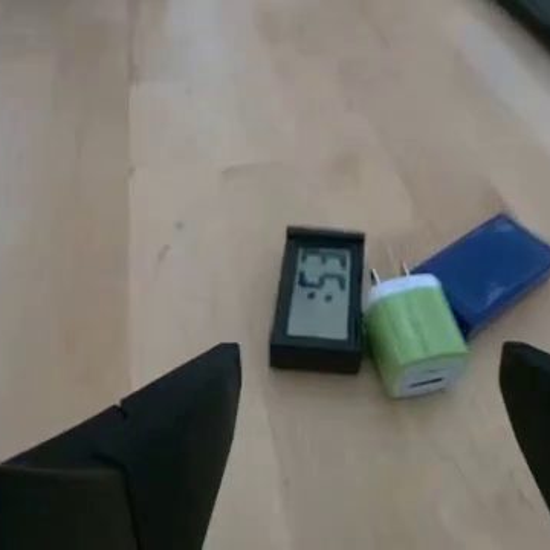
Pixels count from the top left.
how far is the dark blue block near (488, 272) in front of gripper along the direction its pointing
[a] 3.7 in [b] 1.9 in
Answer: [a]
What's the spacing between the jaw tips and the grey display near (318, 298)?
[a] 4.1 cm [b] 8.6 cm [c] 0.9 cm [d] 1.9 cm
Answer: [b]
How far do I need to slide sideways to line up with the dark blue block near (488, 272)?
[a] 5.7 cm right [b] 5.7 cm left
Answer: [a]
